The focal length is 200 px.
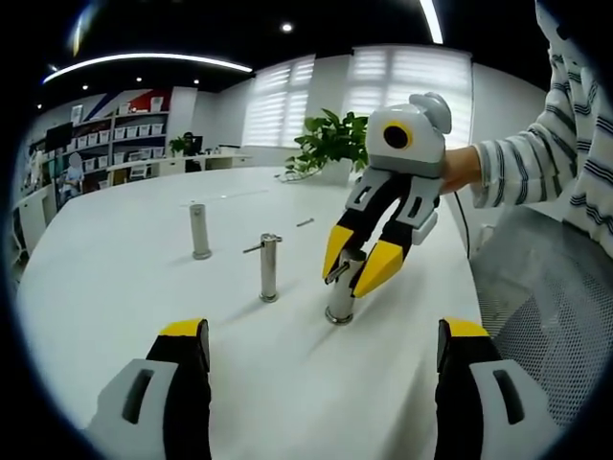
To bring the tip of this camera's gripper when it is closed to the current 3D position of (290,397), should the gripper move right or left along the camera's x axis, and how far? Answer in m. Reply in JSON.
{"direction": "left", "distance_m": 0.022}

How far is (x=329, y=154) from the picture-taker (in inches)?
32.54

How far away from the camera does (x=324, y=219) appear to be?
16.44 inches

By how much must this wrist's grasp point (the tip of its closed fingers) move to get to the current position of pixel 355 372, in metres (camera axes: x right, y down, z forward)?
(0.022, 0.040, 0.004)

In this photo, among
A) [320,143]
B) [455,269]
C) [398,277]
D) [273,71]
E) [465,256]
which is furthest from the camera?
[273,71]

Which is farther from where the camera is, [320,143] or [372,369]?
[320,143]

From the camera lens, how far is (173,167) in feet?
6.937

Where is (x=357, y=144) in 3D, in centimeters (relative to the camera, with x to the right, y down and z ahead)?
(16.6, -40.5, 83.9)

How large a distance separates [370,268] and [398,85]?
284.6 centimetres

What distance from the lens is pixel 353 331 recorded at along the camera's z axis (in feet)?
0.521

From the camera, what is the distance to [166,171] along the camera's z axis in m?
2.042

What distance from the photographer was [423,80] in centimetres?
176.4

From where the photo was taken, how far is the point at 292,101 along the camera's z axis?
2.959 m

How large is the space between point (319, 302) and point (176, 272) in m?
0.163

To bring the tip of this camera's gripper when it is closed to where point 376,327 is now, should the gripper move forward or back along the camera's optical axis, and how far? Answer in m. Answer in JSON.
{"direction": "forward", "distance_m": 0.049}

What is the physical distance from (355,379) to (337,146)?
86.1 cm

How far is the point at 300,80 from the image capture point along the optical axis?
2.783m

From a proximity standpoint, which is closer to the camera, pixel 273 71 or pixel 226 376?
pixel 226 376

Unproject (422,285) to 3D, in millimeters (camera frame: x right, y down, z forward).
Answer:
(134, 66, 237)

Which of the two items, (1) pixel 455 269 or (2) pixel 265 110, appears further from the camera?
(2) pixel 265 110

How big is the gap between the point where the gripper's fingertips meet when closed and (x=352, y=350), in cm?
4.6

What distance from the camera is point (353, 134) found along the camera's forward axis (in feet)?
2.673

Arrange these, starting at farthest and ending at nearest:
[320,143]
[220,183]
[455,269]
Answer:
[320,143], [220,183], [455,269]

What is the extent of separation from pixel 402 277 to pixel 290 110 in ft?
11.807

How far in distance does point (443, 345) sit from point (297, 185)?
74.8cm

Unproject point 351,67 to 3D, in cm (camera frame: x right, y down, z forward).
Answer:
(45.6, -244.4, 221.0)

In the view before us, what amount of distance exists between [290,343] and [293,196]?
19.00 inches
